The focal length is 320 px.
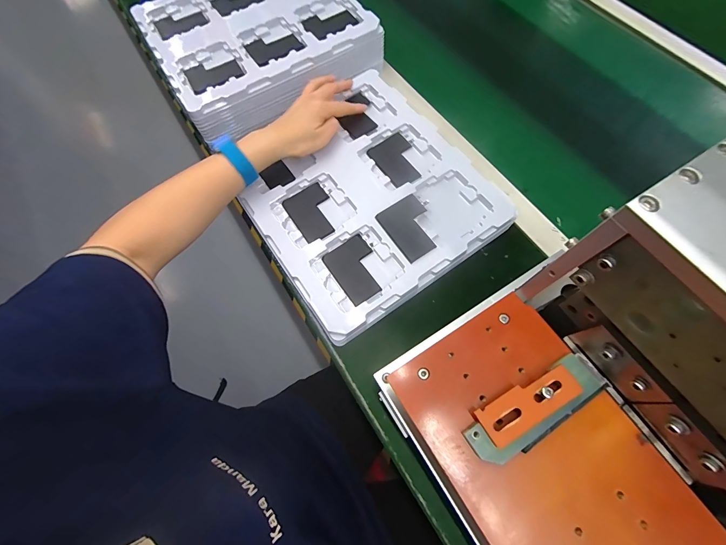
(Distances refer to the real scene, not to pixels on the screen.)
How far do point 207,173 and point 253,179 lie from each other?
0.199 ft

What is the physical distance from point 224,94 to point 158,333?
0.342 m

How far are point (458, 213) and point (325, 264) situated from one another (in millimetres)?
181

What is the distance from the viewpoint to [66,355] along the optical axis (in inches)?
7.97

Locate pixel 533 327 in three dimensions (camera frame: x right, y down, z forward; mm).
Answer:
(145, 47, 274)

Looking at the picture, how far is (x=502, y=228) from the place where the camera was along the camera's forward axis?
0.403 meters

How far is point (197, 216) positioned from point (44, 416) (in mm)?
243

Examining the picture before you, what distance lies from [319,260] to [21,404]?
271mm

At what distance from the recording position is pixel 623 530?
220 mm

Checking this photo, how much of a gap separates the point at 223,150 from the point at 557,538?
0.466 m

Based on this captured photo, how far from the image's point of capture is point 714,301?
15.0cm

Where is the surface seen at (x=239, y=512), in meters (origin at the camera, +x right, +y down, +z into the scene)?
(-0.082, 0.158, 0.212)

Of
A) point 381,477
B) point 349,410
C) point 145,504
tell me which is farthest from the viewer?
point 349,410

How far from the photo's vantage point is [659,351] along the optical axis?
0.633 feet

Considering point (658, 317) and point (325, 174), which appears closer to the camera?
point (658, 317)

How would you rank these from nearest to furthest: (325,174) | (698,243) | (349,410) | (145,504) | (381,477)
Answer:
(698,243), (145,504), (325,174), (381,477), (349,410)

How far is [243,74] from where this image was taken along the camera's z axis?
465 millimetres

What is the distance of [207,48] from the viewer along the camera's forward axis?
1.608 feet

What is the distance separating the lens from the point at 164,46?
49.6 cm

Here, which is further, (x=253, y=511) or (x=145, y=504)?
(x=253, y=511)

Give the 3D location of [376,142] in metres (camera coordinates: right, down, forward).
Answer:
(0.019, -0.183, 0.454)

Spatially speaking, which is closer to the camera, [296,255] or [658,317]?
[658,317]

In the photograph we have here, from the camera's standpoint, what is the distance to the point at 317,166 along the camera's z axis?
44.3cm
